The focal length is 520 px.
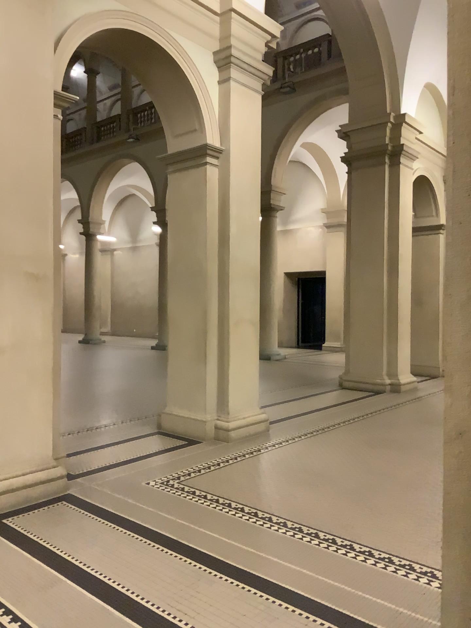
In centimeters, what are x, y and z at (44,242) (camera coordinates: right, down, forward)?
(-145, -49, 398)

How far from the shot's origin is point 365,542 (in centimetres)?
322

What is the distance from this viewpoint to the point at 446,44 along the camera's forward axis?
1.60m

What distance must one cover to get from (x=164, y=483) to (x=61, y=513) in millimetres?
879

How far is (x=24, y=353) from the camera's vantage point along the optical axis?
12.9 feet

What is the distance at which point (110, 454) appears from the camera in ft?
16.2

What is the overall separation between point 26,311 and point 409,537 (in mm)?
3077

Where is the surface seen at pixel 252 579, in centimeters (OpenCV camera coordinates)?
(10, 146, 281)

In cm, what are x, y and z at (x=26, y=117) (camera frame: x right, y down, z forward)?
(-156, -142, 393)

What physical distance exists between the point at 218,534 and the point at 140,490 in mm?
991

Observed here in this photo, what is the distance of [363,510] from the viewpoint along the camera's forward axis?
373 cm

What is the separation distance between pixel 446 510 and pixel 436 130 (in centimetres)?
118

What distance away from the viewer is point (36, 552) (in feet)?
10.2

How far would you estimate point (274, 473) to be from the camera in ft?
14.8

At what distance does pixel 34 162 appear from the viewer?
13.0ft

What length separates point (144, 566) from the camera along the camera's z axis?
9.63 ft
